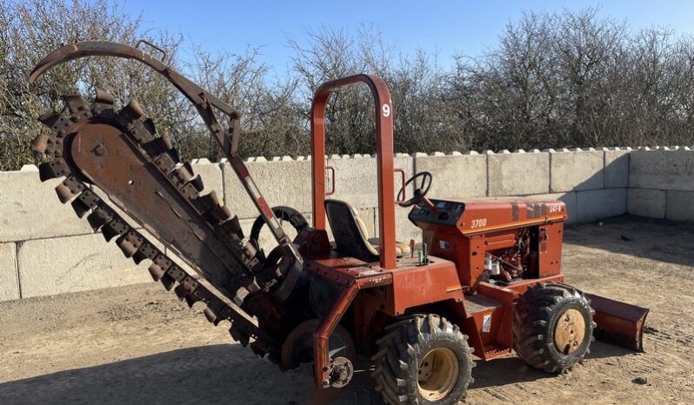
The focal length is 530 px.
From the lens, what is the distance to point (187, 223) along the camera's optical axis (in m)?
3.39

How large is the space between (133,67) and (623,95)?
15168 mm

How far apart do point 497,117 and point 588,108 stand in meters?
3.07

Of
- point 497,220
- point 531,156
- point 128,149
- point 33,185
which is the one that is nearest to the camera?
point 128,149

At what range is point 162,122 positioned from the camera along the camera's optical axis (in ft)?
37.4

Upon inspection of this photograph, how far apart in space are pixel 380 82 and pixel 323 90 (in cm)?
107

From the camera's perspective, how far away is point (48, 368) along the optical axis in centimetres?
492

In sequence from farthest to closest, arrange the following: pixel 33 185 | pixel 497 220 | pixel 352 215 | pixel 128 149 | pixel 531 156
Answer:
pixel 531 156 > pixel 33 185 > pixel 497 220 > pixel 352 215 > pixel 128 149

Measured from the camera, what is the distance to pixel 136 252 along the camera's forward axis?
10.8 feet

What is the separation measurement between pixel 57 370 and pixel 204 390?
1.59 meters

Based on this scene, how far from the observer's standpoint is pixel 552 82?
1864cm

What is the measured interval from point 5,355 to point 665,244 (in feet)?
33.9

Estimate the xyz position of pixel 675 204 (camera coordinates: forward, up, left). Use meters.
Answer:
(11.32, -0.05, -7.07)

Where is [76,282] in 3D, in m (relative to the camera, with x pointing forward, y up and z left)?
(7.12, -1.08, 3.66)

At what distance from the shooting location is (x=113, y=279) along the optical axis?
7.33 meters

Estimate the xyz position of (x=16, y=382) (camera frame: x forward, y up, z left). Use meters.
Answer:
(4.60, -1.58, 2.90)

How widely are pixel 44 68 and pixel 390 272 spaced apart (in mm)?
2386

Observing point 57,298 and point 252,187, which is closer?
point 252,187

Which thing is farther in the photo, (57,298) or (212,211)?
(57,298)

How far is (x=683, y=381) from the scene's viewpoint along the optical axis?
430 centimetres

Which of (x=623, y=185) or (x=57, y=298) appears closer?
(x=57, y=298)

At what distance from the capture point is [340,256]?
164 inches

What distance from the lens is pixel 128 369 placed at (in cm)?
478
